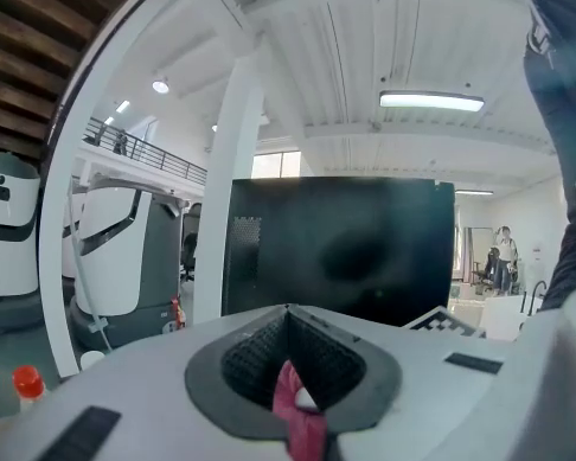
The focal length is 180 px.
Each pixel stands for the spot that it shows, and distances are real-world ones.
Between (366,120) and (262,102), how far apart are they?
5.941 feet

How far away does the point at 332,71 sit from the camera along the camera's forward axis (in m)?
1.522

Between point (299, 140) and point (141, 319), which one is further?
point (299, 140)

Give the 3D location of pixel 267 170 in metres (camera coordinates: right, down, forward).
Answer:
(-0.856, -2.510, 7.138)

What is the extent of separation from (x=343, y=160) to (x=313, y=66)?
2.490 meters

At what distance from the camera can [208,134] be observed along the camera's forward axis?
22.190 ft

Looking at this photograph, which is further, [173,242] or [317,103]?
[317,103]

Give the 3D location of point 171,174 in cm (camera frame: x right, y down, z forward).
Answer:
(-450.5, -211.3, 596.6)

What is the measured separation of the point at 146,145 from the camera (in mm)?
4968

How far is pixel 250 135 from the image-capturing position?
1191 mm

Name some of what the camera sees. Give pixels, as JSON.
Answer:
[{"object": "fridge", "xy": [339, 251]}, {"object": "pink cloth", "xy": [301, 429]}]

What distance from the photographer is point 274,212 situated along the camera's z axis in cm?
30.1

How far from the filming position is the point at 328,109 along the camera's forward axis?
2.185 meters

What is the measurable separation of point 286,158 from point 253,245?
7211 mm

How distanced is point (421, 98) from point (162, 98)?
7.124 metres

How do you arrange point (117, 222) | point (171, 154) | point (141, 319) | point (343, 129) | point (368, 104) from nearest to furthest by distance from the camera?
point (117, 222)
point (141, 319)
point (368, 104)
point (343, 129)
point (171, 154)

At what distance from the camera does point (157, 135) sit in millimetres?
5054

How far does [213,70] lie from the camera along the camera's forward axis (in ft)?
12.131
